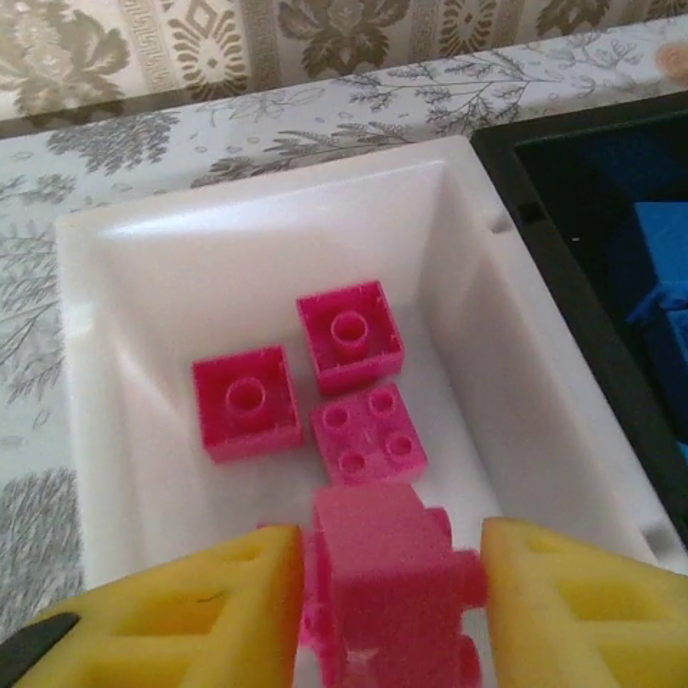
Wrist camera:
from the fingertips, is the pink lego at (384, 566) under 40mm away
True or false?
True.
